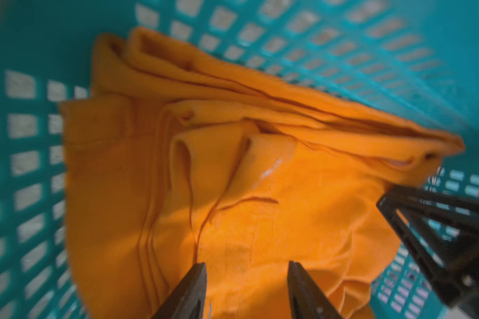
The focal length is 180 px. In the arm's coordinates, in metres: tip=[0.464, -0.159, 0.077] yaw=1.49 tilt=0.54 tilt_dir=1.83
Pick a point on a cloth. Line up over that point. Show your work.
Cloth: pixel (227, 168)
Spot straight below the gripper: (227, 225)
Error right in the image: about 0.002 m
Error up in the image: about 0.039 m
Image right, in the arm's axes = (cos(yaw), sin(yaw)) = (cos(1.49), sin(1.49)) = (0.081, 0.997)
Image up, in the arm's axes = (-sin(yaw), cos(yaw)) = (-0.997, 0.081)
Move = error right * image right + error up * image up = 0.002 * (0.081, 0.997) + 0.039 * (-0.997, 0.081) = (-0.039, 0.005) m
Target = tip + move = (0.464, -0.159) + (-0.039, 0.005) = (0.425, -0.154) m
Distance to move = sqrt((-0.039)^2 + 0.005^2) = 0.039 m
Lined up already (within 0.02 m)? 0.039 >= 0.02, so no
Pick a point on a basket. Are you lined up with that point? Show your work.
Basket: pixel (384, 53)
Spot straight below the gripper: (227, 225)
Error right in the image: about 0.049 m
Error up in the image: about 0.094 m
Image right, in the arm's axes = (cos(yaw), sin(yaw)) = (cos(1.49), sin(1.49)) = (0.081, 0.997)
Image up, in the arm's axes = (-sin(yaw), cos(yaw)) = (-0.997, 0.081)
Move = error right * image right + error up * image up = 0.049 * (0.081, 0.997) + 0.094 * (-0.997, 0.081) = (-0.090, 0.056) m
Target = tip + move = (0.464, -0.159) + (-0.090, 0.056) = (0.374, -0.103) m
Distance to move = sqrt((-0.090)^2 + 0.056^2) = 0.106 m
Lined up (within 0.02 m)? 0.106 >= 0.02, so no
